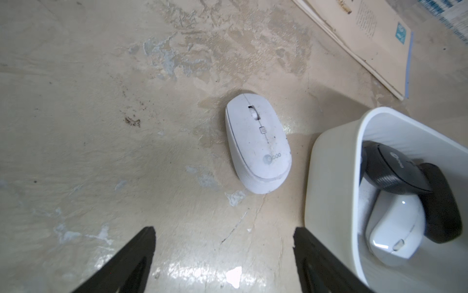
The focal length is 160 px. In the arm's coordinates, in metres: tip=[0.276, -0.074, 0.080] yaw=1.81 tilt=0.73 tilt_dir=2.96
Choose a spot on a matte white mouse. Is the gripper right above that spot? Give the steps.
Matte white mouse: pixel (257, 144)
Where the gripper would land: (203, 211)
Offset right in the image ≈ 0.042 m
Offset up in the image ≈ 0.058 m
Image right, in the arm's axes = (cos(yaw), sin(yaw)) = (cos(1.81), sin(1.81)) = (-0.237, 0.972)
Image up, in the arm's axes = (-sin(yaw), cos(yaw)) = (-0.972, -0.237)
Move = offset right * image right + offset up * image up = 0.042 * (-0.237, 0.972) + 0.058 * (-0.972, -0.237) = (-0.066, 0.027) m
New position = tip + move = (0.276, -0.074) + (-0.066, 0.027) = (0.210, -0.047) m
Distance to move = sqrt((-0.066)^2 + 0.027^2) = 0.071 m
Lined up (within 0.02 m)? 0.071 >= 0.02, so no
